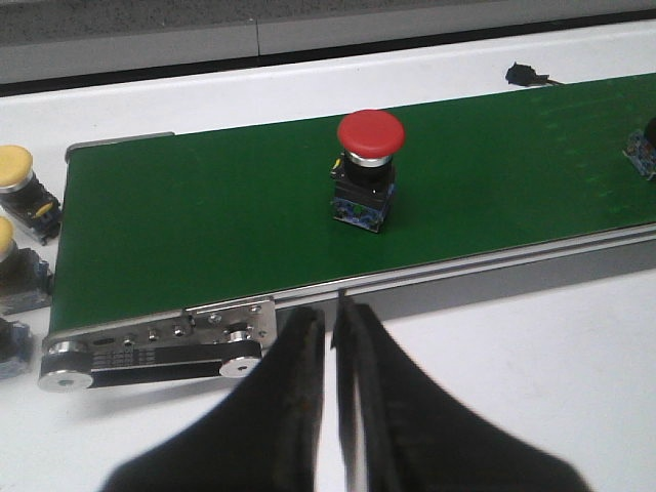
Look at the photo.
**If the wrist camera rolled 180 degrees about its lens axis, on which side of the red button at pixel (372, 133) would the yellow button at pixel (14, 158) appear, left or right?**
right

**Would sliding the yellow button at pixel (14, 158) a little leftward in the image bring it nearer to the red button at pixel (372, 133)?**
no

